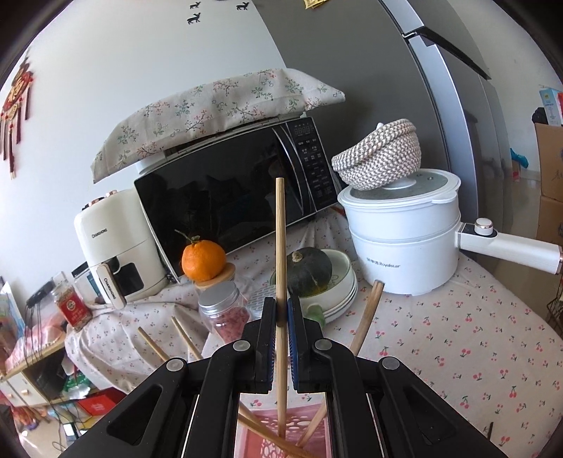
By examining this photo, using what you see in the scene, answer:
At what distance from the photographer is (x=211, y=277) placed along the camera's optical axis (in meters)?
0.362

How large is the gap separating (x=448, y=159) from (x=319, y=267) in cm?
39.1

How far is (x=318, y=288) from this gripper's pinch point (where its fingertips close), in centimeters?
22.5

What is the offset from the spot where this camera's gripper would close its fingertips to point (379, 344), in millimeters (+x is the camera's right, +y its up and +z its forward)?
(141, -106, 147)

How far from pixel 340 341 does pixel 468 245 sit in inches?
10.21

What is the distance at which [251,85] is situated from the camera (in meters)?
0.381

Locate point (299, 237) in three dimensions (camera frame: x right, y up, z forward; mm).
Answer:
(43, 26, 577)

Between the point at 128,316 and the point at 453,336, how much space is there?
67.9 centimetres

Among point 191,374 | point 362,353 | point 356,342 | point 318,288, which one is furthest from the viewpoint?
point 318,288

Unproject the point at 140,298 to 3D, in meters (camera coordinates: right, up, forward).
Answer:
(-0.370, -0.132, 0.466)

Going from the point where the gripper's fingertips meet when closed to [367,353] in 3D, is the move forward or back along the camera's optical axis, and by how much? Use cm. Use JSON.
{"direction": "forward", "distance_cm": 14.1}

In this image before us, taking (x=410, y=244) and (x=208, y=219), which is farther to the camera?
(x=208, y=219)

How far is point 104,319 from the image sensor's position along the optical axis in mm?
422

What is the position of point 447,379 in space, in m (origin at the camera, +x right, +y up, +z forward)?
(0.206, -0.164, 0.174)

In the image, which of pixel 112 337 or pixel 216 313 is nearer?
pixel 216 313

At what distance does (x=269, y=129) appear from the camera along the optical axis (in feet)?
1.441

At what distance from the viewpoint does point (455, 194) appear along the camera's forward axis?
22.2 cm

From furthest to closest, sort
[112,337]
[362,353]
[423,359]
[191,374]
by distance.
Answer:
[112,337]
[362,353]
[423,359]
[191,374]

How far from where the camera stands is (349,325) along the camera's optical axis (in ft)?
1.092

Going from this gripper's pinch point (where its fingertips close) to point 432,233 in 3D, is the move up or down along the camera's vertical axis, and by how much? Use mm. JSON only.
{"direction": "up", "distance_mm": 58}

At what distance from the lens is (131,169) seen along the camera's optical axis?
0.609m

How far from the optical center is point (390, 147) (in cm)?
27.1

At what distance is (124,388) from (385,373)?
0.704 metres

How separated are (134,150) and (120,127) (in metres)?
0.079

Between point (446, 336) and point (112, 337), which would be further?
point (112, 337)

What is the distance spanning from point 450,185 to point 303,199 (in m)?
0.332

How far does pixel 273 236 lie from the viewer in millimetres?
561
